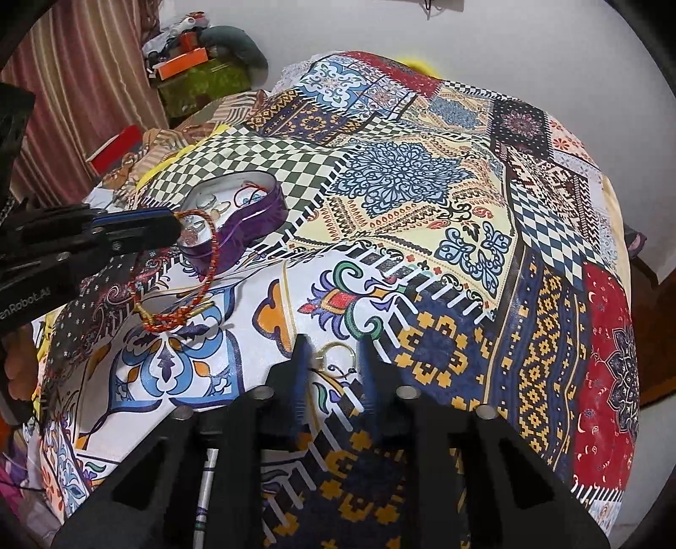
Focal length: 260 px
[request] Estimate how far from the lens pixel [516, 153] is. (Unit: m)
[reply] 0.348
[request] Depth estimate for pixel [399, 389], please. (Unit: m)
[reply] 0.079
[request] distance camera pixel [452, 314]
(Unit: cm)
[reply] 13.1
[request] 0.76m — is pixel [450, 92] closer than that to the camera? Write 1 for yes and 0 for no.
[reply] 1
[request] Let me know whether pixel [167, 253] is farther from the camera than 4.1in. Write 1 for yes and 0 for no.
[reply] 1
